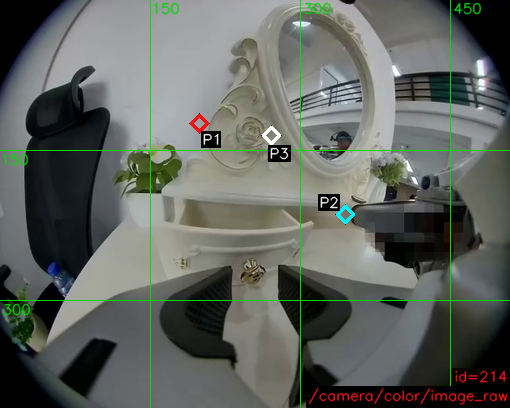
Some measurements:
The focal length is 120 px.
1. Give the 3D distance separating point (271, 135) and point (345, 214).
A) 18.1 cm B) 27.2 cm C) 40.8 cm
C
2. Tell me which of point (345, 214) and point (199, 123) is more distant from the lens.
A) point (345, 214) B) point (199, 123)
A
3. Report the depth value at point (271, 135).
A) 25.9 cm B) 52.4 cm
A
